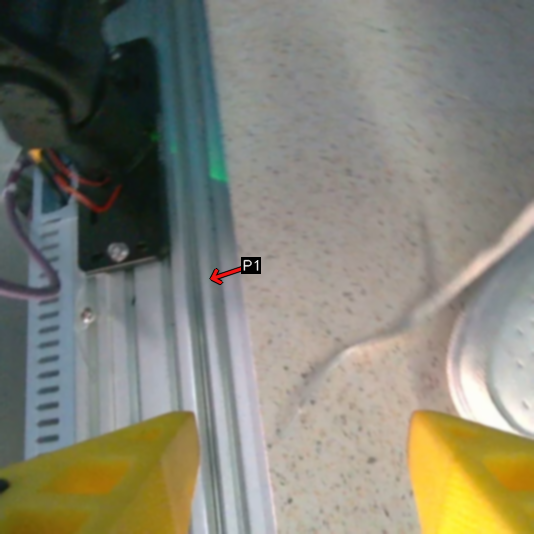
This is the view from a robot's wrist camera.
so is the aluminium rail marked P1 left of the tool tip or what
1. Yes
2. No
1.
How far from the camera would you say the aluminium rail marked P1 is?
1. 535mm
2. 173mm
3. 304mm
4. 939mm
3.
